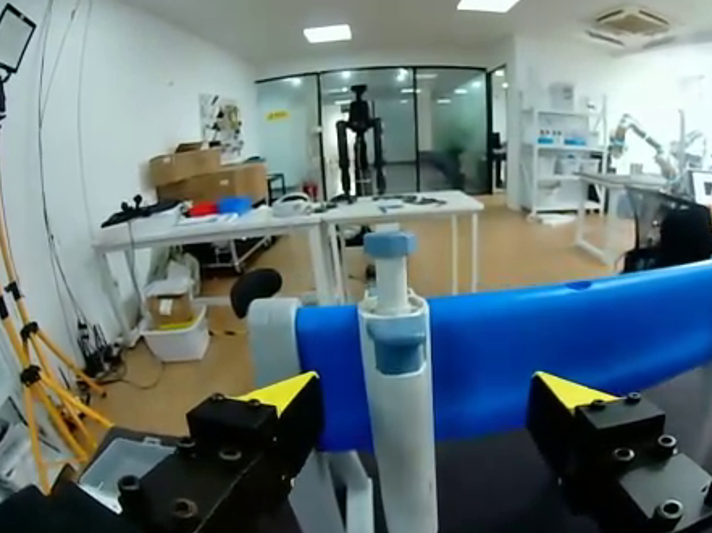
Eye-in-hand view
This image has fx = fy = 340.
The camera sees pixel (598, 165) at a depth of 3.7 meters.
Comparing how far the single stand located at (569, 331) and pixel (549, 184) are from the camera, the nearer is the single stand located at (569, 331).
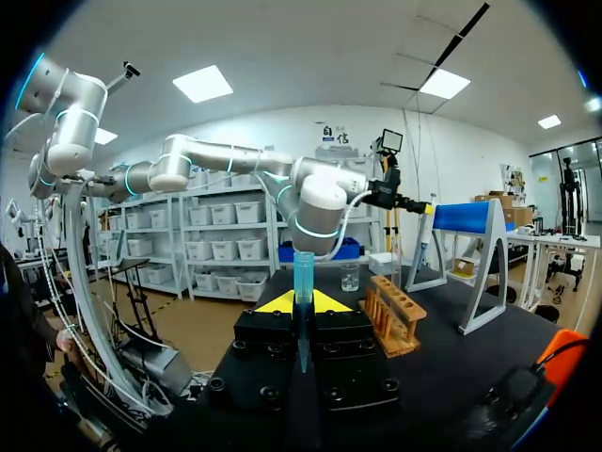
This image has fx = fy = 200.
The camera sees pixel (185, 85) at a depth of 1.6 meters.
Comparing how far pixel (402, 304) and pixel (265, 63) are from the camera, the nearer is pixel (402, 304).
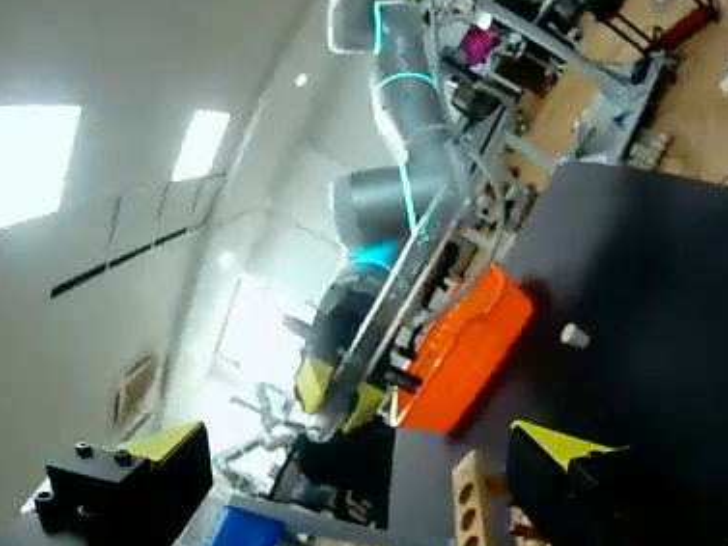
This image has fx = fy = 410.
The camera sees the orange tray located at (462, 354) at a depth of 0.6 meters.
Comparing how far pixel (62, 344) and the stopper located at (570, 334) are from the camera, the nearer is the stopper located at (570, 334).
